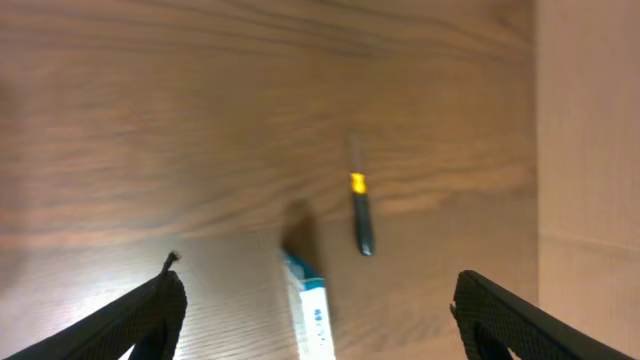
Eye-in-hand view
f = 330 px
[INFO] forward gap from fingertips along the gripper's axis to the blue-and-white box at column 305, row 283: 16.2cm
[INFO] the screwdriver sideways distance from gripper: Right: 4.7cm
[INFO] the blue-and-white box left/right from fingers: Left: 1.2cm
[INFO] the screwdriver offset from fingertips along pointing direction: 27.6cm
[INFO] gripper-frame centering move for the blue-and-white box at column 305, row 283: Left: 1.2cm, down: 14.3cm
